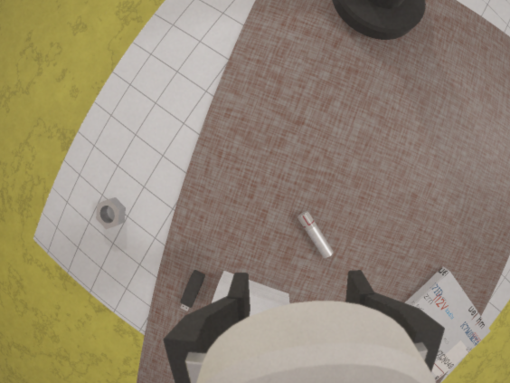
In the pointing direction, the distance still to close between the jaws and the plug @ (192, 290) is 0.096 meters.
In the end effector's own frame, reaching the nut @ (105, 216) takes a move of 0.178 meters to the left, 0.011 meters up and 0.105 meters forward.
From the end effector fingertips to point (321, 293) it is 0.125 meters.
To bring the tool in line with the plug @ (192, 290), nudge it left.
Between the battery @ (316, 234) and point (467, 231), the end-of-arm tool is nearest to the battery @ (316, 234).
